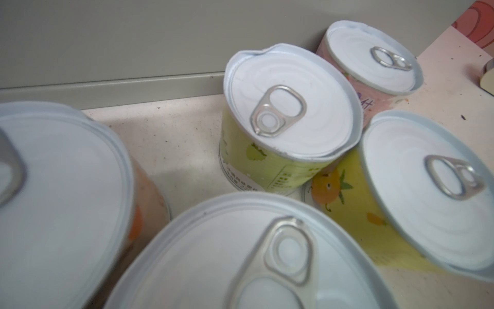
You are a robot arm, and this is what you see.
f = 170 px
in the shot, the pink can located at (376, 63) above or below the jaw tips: Above.
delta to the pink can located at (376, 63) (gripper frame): Right by 9 centimetres / up by 8 centimetres / forward by 7 centimetres.
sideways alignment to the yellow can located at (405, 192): Right by 7 centimetres.
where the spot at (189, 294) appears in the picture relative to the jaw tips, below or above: Below.
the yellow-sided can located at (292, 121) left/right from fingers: Right by 2 centimetres.
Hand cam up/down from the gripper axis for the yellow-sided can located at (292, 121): Up.
